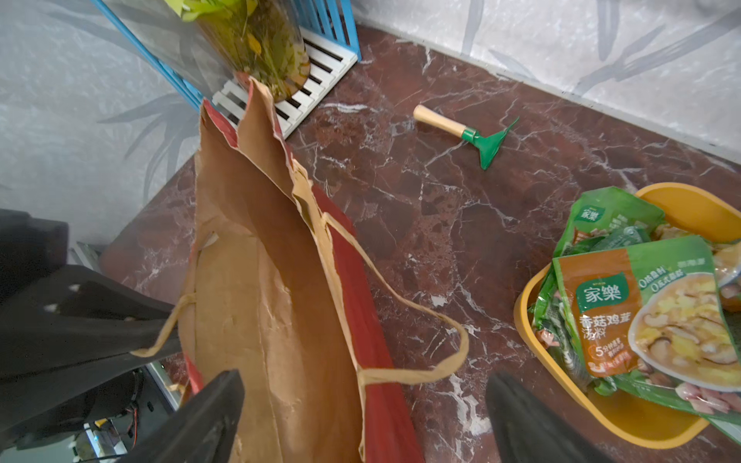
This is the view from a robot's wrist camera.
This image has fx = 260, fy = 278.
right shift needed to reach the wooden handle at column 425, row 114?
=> yes
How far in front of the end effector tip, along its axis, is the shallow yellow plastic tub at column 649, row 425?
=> approx. 8.4 cm
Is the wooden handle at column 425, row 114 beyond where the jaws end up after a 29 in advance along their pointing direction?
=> no
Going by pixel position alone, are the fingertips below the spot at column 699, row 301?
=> yes
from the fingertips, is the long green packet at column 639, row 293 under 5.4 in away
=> no
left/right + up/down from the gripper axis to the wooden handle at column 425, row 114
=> right: 10.2 cm / up: 5.9 cm
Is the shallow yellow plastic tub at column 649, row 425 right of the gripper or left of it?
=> right
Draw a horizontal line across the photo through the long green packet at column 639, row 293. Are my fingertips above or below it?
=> below
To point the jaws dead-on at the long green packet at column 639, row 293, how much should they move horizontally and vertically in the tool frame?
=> right: 26.4 cm / down: 7.1 cm
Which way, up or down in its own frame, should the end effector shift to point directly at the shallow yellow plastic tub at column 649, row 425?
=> down
